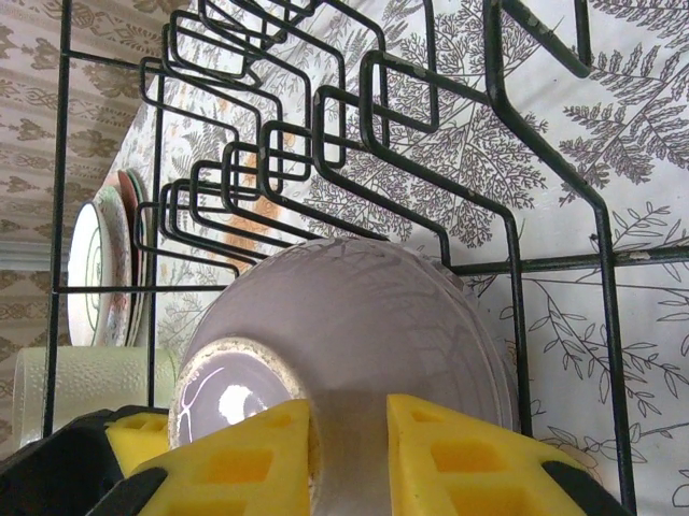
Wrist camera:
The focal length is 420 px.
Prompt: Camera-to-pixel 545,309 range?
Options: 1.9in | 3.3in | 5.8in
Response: 5.8in

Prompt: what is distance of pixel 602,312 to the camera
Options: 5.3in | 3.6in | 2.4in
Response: 5.3in

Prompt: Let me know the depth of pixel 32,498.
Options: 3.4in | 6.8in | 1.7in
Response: 6.8in

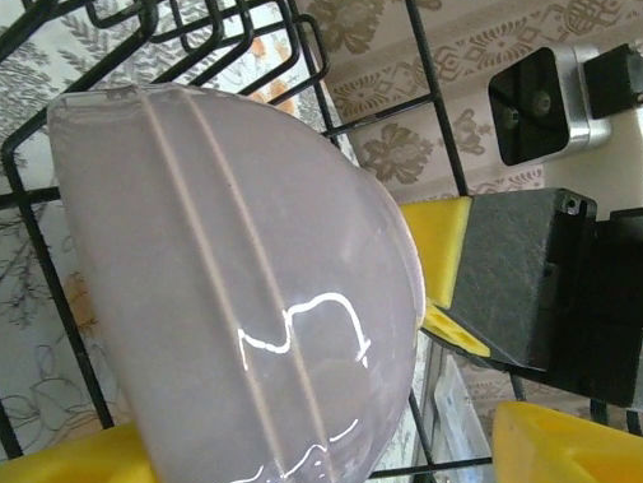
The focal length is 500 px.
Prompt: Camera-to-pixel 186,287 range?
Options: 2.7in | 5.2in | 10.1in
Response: 2.7in

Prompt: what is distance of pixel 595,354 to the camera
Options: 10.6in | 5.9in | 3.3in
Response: 5.9in

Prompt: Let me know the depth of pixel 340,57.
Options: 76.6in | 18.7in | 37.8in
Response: 18.7in

